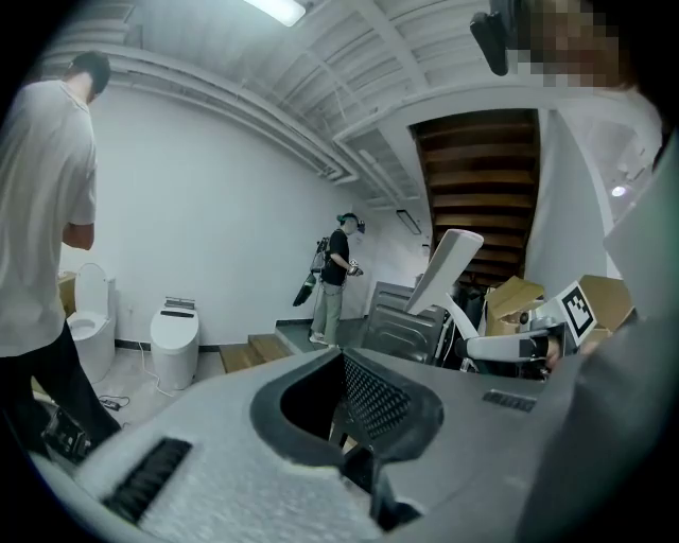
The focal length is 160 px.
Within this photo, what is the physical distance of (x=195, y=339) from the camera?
962 millimetres

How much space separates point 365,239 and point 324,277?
1.73 metres

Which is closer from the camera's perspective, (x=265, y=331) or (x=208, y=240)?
(x=208, y=240)

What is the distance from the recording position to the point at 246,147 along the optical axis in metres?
1.37

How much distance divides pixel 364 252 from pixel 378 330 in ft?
7.40

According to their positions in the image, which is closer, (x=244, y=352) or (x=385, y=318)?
(x=385, y=318)

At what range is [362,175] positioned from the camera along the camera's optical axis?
2.12 metres

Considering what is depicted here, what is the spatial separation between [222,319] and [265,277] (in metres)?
0.68

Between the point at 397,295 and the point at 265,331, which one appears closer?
the point at 397,295

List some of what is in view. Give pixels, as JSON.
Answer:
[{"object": "squeegee", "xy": [449, 267]}]

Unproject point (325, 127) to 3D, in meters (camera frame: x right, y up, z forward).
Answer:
(-0.171, 1.774, 1.586)

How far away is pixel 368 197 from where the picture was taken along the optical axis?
2.97m

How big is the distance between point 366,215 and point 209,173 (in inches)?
103.89

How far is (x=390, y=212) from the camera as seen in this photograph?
3656 millimetres

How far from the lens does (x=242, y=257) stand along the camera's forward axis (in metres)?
1.57

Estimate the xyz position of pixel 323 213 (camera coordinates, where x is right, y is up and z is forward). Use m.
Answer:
(-0.238, 0.852, 2.299)

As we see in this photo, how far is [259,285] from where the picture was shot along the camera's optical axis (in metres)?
1.75

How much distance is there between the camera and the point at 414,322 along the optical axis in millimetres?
929
